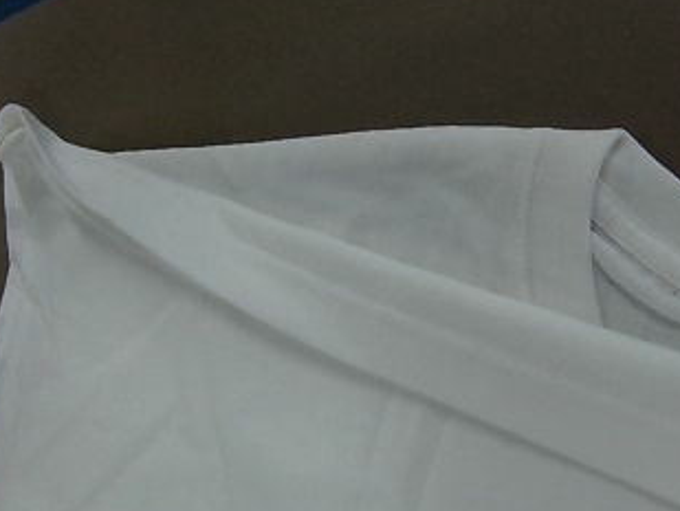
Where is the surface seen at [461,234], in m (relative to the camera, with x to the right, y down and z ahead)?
(0.039, -0.007, 0.330)

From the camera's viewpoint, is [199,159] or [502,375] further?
[199,159]

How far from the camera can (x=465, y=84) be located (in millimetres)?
332

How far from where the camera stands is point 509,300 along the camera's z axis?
12.83 inches

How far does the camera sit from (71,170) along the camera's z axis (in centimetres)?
36.6

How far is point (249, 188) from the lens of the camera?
1.150ft

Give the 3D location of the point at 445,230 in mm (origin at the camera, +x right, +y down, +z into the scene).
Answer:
(34, -8, 331)

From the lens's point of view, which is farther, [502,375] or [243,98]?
[243,98]

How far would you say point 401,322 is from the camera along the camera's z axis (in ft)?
1.11

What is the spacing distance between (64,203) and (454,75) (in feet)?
0.48

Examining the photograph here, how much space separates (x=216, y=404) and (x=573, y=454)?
120 mm

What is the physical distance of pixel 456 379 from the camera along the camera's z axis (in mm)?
333

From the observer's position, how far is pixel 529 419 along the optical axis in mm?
327

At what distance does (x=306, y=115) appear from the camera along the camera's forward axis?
0.35m

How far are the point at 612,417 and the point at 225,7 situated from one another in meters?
0.19

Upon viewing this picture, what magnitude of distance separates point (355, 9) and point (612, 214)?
110mm

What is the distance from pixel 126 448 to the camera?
14.30 inches

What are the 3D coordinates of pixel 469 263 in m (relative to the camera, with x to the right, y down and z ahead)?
(0.042, 0.002, 0.329)

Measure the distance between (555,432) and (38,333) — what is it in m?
0.18

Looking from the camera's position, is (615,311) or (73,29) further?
(73,29)

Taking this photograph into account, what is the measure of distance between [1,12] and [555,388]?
0.793 ft
